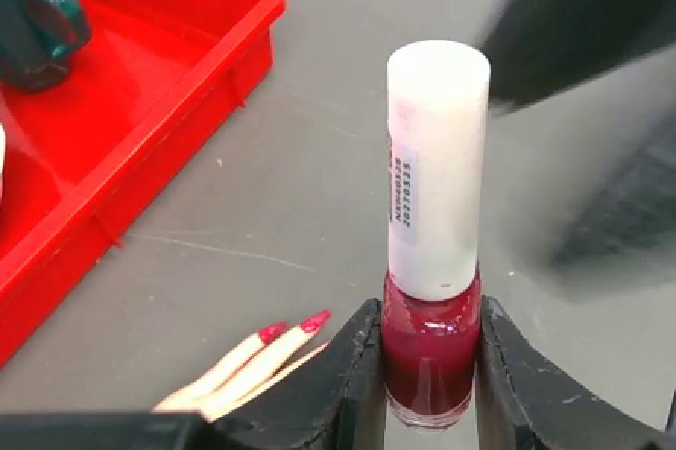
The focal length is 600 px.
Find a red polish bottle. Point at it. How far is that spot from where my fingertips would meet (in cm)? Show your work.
Where the fingertips would meet: pixel (430, 313), depth ≈ 14.9 cm
Red polish bottle: pixel (438, 76), depth ≈ 8.0 cm
Ahead = object depth - fingertip depth = 8.0 - 14.9 = -6.9 cm
Right of the fingertips ≈ 0.1 cm
Down from the fingertips ≈ -4.1 cm
Distance = sqrt(ahead^2 + right^2 + down^2) = sqrt((-6.9)^2 + 0.1^2 + (-4.1)^2) = 8.0 cm
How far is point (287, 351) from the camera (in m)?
0.372
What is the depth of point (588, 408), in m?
0.082
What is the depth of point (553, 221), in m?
0.458
